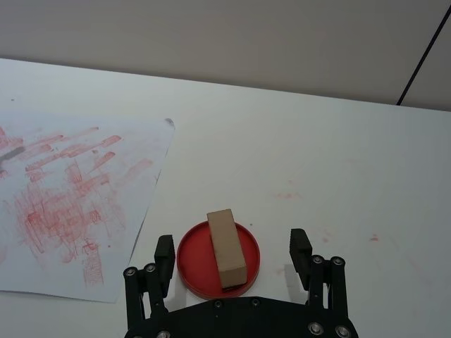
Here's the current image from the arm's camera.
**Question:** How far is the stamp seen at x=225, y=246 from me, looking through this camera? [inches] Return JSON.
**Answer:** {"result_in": 7.6}

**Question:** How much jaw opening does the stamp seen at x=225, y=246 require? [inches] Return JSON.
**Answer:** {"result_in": 0.7}

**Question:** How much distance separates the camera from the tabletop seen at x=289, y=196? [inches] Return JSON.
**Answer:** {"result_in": 10.5}

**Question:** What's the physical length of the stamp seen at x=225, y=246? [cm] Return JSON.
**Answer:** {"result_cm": 5.5}

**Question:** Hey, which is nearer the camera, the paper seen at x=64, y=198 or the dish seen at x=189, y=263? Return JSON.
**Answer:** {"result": "dish"}

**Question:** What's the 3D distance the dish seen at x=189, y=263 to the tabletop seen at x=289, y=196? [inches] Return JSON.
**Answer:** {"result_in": 4.5}

